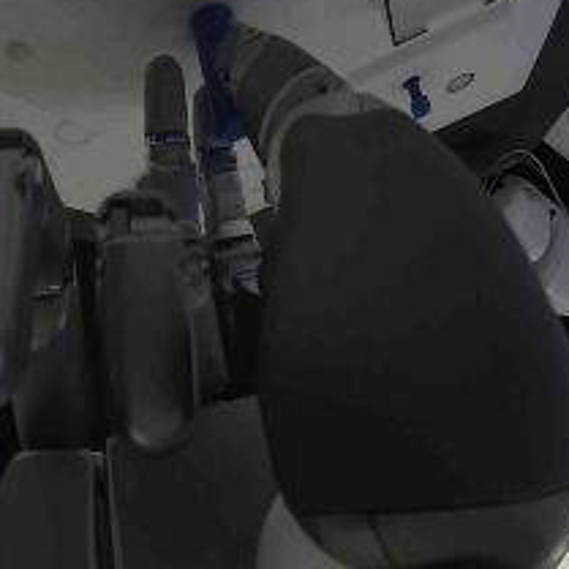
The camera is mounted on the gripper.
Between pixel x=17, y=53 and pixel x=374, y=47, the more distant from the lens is pixel x=374, y=47.
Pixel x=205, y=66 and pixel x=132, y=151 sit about 123 mm from each other.
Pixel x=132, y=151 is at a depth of 215 mm.
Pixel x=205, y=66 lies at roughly 115 mm from the camera.
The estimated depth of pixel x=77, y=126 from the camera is 174 mm.
